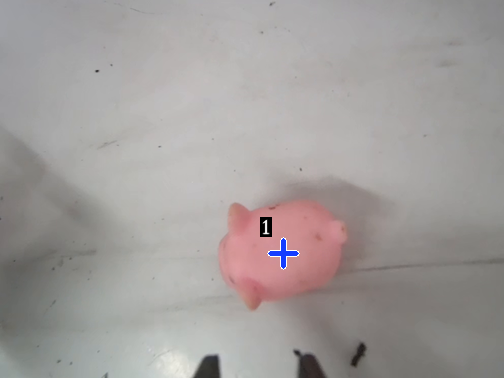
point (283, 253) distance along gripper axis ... 27 mm
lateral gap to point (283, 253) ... 10 mm to the right
